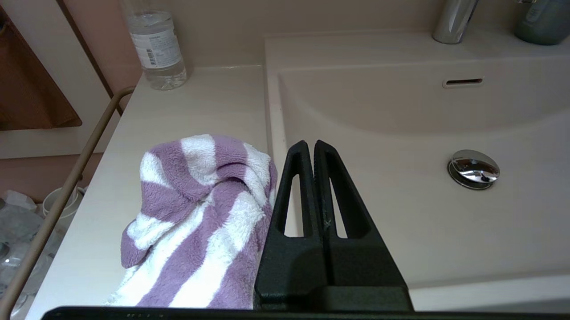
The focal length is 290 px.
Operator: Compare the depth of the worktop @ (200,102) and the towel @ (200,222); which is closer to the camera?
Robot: The towel
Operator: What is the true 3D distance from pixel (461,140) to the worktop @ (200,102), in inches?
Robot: 16.5 in
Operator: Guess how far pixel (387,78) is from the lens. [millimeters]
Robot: 437 mm
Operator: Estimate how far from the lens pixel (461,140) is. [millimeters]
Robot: 458 mm
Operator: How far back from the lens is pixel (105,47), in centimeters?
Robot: 48.5 cm
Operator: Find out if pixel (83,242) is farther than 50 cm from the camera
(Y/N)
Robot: N
